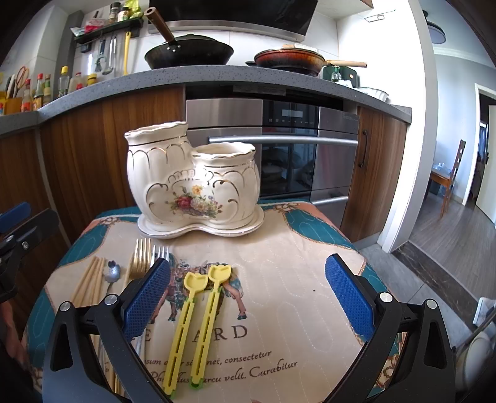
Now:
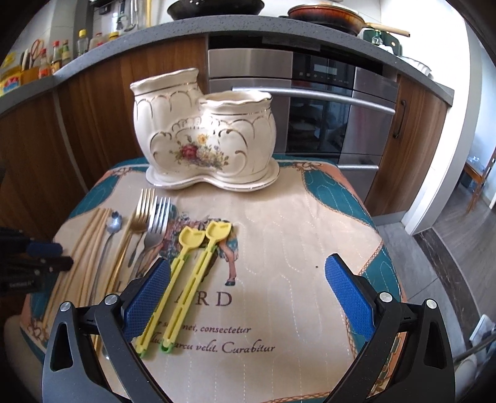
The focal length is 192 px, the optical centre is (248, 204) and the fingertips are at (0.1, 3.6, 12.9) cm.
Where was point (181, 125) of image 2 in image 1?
[177, 177]
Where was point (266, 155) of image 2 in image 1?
[252, 201]
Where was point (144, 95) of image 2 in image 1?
[140, 145]
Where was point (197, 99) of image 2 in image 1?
[189, 152]
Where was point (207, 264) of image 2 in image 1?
[217, 303]
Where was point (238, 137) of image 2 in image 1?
[231, 187]
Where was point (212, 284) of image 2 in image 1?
[226, 320]
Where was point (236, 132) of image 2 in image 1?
[229, 183]
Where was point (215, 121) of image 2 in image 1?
[209, 173]
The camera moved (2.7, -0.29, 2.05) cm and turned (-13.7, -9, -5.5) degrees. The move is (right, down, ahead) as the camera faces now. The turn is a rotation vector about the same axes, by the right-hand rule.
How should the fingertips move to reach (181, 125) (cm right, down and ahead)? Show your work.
Match in image 1: (177, 177)
Lens distortion: too large to triangulate
Estimated depth ≈ 18.0 cm
Right of the camera ≈ -7.0 cm
Down from the camera ≈ -8.3 cm
Offset = (right, down, depth) - fingertips = (-7.0, -8.3, 18.0) - (0.1, 3.6, 12.9) = (-7.1, -11.9, 5.1) cm
Between the fingers? no
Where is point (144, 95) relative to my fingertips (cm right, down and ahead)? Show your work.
Match in image 1: (140, 145)
Lens distortion: too large to triangulate
Estimated depth ≈ 15.5 cm
Right of the camera ≈ -10.9 cm
Down from the camera ≈ -11.6 cm
Offset = (right, down, depth) - fingertips = (-10.9, -11.6, 15.5) - (0.1, 3.6, 12.9) = (-11.0, -15.2, 2.6) cm
Between the fingers? no
